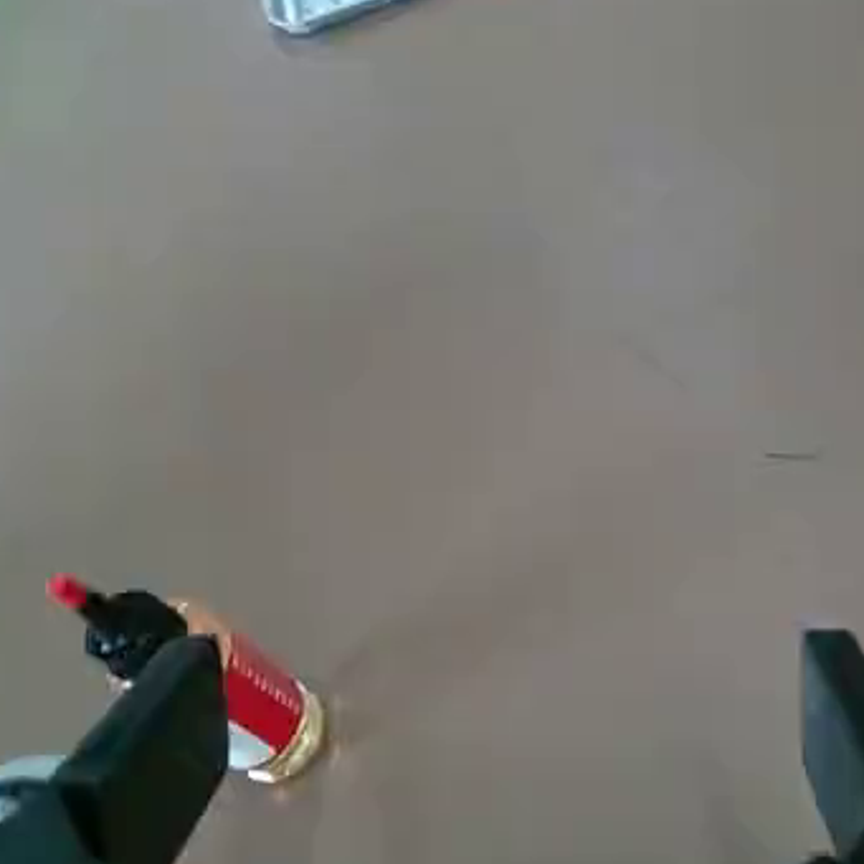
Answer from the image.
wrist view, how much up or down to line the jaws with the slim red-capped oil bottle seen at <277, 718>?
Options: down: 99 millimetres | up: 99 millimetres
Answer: down: 99 millimetres
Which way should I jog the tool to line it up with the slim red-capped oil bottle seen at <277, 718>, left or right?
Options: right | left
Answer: left
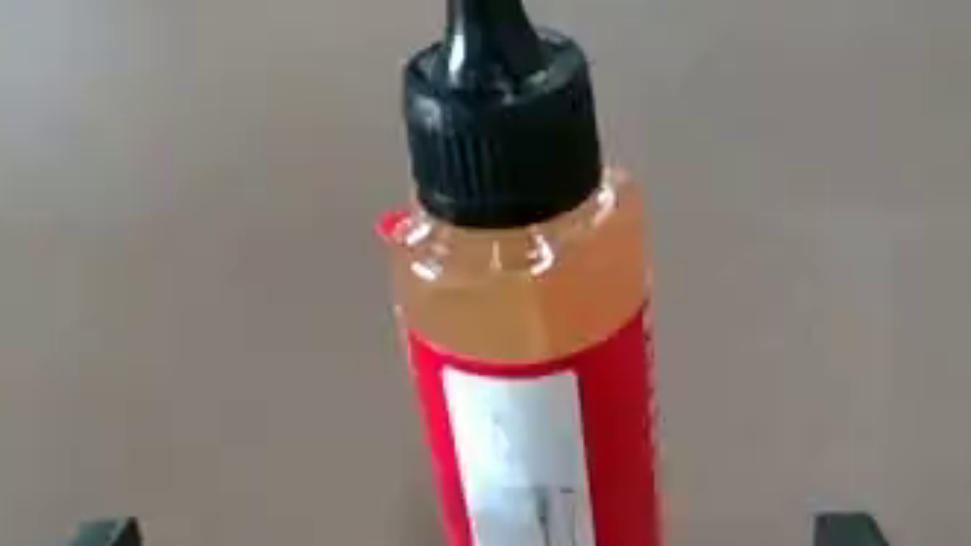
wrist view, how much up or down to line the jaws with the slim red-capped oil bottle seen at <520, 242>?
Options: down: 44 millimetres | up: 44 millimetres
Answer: up: 44 millimetres
